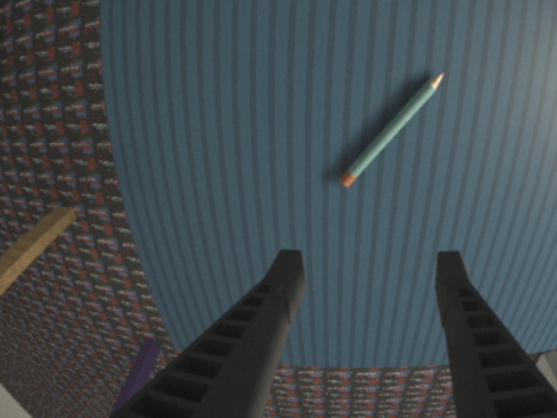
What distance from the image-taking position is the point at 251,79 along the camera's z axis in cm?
20.4

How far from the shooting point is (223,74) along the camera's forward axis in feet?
0.674

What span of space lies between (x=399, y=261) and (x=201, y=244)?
0.500 feet

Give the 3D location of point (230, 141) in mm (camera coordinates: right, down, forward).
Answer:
(-32, -43, 226)

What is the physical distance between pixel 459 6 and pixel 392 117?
80mm

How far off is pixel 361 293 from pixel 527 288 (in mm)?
148

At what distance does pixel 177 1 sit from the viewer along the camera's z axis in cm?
18.8

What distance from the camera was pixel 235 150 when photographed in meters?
0.229

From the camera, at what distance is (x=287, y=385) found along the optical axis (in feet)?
5.952

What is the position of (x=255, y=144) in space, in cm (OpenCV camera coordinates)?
(-1.6, -4.0, 22.4)

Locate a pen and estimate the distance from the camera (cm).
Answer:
(390,131), 19.5 cm

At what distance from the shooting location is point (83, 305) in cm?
181.4

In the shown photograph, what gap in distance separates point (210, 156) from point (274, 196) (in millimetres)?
51

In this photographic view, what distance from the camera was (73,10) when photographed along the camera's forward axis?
1.028 meters

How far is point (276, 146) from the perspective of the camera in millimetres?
222
